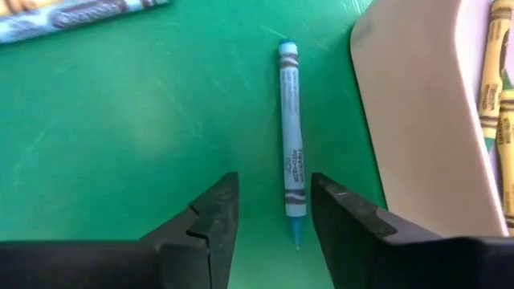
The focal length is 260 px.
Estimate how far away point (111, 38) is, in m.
0.109
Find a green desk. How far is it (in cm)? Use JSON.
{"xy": [121, 136], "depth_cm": 10.7}
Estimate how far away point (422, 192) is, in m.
0.100
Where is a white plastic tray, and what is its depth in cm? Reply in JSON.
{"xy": [418, 120], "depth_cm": 9.5}
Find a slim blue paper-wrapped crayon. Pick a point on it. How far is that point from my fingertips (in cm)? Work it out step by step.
Where the fingertips would meet: pixel (280, 186), depth ~ 10.9 cm
Slim blue paper-wrapped crayon: pixel (291, 156), depth ~ 11.6 cm
Ahead = object depth - fingertip depth = 11.6 - 10.9 = 0.7 cm
Right of the fingertips ~ 0.5 cm
Down from the fingertips ~ -1.2 cm
Distance = sqrt(ahead**2 + right**2 + down**2) = sqrt(0.7**2 + 0.5**2 + (-1.2)**2) = 1.5 cm
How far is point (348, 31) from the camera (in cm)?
13.2
